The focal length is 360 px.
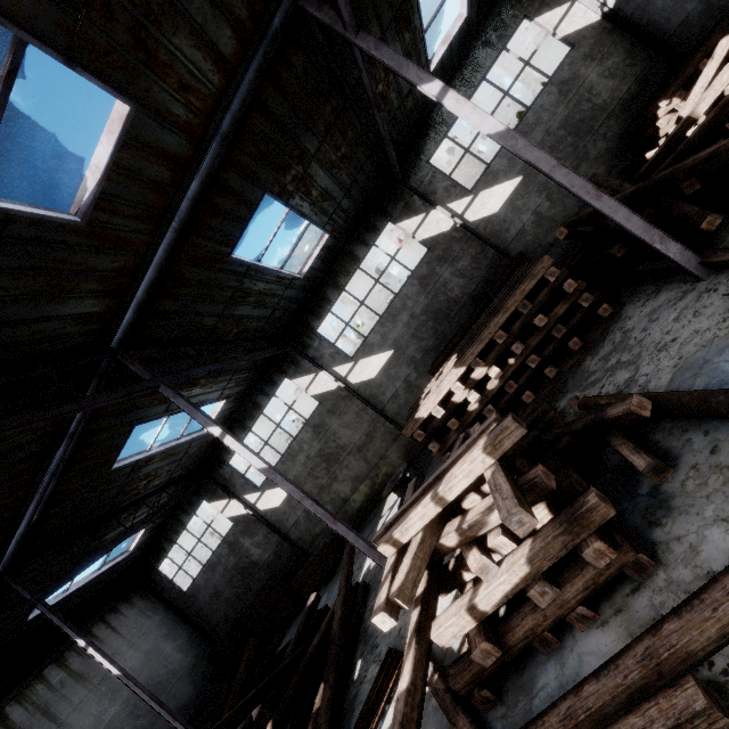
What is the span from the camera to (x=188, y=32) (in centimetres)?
534

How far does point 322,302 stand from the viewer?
1556 cm

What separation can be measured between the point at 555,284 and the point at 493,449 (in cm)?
549

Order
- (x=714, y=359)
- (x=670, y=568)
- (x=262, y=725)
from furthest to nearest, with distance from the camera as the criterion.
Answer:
(x=262, y=725)
(x=714, y=359)
(x=670, y=568)

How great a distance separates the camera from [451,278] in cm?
1439

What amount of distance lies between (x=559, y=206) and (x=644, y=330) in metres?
8.65

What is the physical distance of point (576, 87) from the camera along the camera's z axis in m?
12.6

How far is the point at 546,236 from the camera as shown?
44.3 ft

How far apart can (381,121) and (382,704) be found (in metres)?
12.3

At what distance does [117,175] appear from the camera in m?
5.80

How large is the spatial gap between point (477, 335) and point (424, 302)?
602 cm

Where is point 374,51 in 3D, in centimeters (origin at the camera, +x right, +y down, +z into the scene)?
(17, -549, 640)

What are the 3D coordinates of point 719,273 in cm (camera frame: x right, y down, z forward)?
(562, -143, 577)

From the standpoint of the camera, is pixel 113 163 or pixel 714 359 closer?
pixel 714 359

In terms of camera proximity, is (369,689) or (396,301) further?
(396,301)

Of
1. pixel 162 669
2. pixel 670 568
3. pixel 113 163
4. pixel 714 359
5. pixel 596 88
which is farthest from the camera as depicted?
pixel 162 669

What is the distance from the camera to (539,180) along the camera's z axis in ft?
43.5

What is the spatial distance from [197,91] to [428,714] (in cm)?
1015

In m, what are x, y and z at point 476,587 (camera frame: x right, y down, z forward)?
(1.33, 2.63, 4.30)

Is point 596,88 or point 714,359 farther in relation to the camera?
point 596,88

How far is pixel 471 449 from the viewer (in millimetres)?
4590

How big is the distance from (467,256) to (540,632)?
12597 mm

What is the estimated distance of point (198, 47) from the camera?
5.64 m
